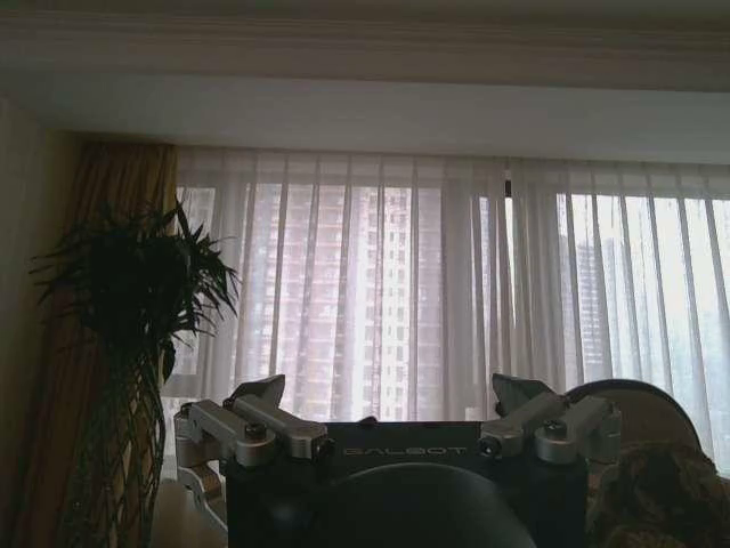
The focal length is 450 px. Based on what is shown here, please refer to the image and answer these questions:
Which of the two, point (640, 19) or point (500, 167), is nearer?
point (640, 19)

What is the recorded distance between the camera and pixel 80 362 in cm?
220.6

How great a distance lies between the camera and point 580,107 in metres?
1.929

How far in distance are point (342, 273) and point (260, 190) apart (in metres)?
0.683

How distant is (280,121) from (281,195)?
19.96 inches

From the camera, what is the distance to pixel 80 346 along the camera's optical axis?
2.219m

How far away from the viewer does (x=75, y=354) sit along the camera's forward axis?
7.253 ft

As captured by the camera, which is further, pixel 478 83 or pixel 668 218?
pixel 668 218

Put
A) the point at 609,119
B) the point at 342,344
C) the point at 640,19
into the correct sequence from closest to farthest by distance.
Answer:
the point at 640,19 < the point at 609,119 < the point at 342,344

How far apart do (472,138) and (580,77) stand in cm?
59.9

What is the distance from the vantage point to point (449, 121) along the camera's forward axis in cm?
210.3

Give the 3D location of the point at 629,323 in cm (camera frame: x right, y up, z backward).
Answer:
(144.6, -25.3, -247.3)

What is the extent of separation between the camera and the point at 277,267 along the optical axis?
248.1 cm

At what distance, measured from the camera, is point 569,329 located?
2.470 meters

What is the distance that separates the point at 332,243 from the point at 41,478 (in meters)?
1.809

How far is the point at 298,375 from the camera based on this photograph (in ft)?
7.795

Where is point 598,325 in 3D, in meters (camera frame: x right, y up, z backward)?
(1.273, -0.265, -2.472)

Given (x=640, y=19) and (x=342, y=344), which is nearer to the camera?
(x=640, y=19)

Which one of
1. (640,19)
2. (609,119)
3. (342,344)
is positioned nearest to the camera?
(640,19)

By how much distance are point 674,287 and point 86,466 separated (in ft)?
9.684

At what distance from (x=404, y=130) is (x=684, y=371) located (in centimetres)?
197.7

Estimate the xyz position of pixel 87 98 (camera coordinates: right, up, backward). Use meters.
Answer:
(-1.247, 0.796, -1.981)

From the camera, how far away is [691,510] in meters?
1.441
